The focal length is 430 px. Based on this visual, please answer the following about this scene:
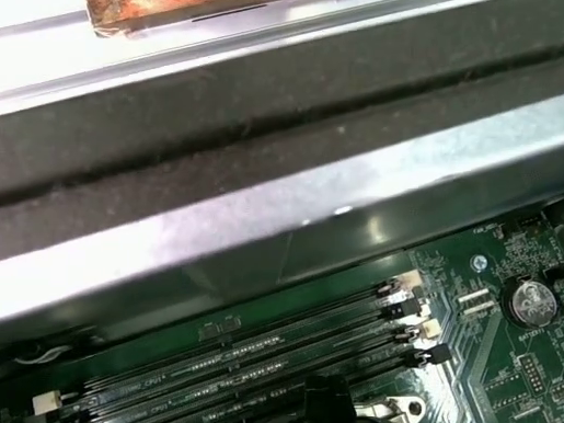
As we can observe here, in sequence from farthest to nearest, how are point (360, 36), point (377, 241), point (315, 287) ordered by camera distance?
point (315, 287) → point (377, 241) → point (360, 36)

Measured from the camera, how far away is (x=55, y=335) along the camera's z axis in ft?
0.501

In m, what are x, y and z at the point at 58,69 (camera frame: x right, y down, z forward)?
(-0.119, -0.076, 0.235)

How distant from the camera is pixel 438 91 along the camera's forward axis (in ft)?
0.149

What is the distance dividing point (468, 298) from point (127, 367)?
0.147 meters

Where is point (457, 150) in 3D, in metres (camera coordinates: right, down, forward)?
(0.018, -0.006, 0.044)

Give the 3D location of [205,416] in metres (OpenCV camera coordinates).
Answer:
(-0.030, 0.081, 0.169)

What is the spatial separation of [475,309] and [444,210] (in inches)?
2.62

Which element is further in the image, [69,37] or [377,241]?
[69,37]

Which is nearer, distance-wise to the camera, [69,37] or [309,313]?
[309,313]

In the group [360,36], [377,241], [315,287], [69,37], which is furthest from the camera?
[69,37]

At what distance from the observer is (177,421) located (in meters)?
0.168

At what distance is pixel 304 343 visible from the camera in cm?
17.8

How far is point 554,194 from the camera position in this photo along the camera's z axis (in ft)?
0.639

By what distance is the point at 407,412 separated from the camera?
17.3cm

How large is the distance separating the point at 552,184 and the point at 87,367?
20.1cm

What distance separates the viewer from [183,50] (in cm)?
24.3

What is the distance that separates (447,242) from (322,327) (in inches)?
2.75

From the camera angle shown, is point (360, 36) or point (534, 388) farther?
point (534, 388)

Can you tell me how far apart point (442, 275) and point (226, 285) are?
0.101m

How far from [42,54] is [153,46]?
0.194ft

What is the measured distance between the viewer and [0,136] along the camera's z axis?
0.130ft

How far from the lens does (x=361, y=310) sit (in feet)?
0.601
